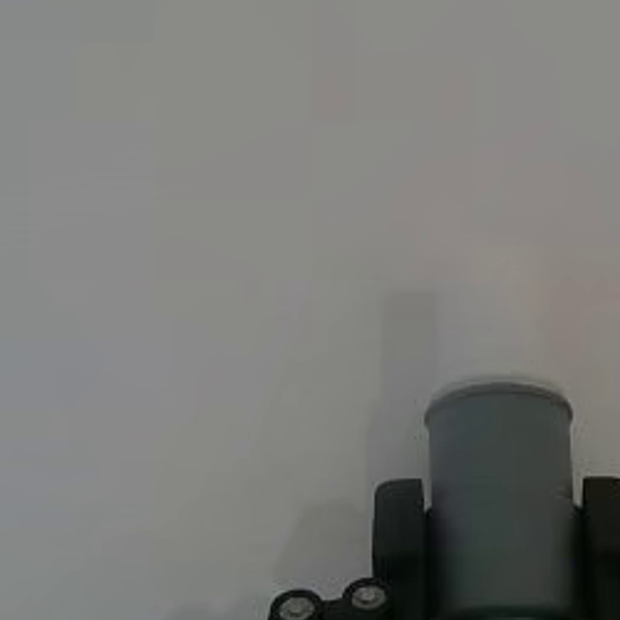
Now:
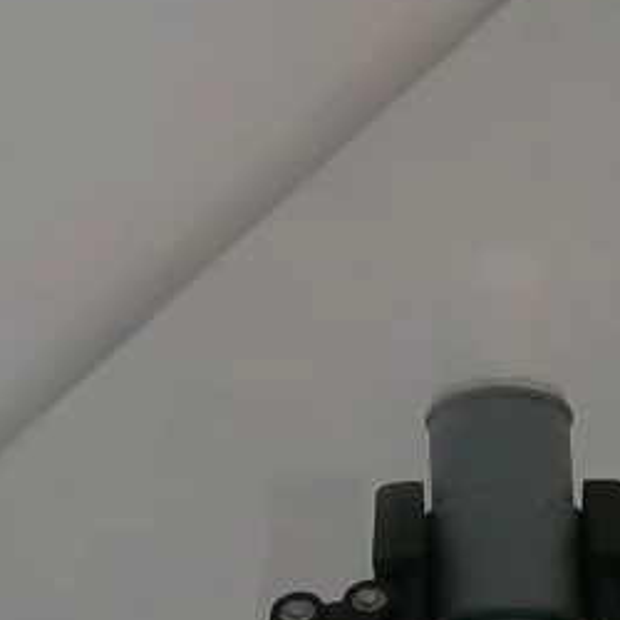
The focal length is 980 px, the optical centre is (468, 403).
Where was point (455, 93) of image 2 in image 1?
out of view
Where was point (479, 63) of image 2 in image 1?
out of view
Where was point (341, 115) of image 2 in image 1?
out of view
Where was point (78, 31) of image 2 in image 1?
out of view
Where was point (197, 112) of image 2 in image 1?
out of view
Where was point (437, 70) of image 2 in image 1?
out of view
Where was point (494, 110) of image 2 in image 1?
out of view
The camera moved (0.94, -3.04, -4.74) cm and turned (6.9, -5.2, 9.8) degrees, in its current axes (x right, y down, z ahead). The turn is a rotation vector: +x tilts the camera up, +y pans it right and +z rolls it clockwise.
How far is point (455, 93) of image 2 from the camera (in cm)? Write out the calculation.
Match in image 1: out of view, so can't triangulate
Depth by eye ≈ 27.8 cm
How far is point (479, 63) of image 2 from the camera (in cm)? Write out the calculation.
Match in image 1: out of view, so can't triangulate
Depth by eye ≈ 28.4 cm
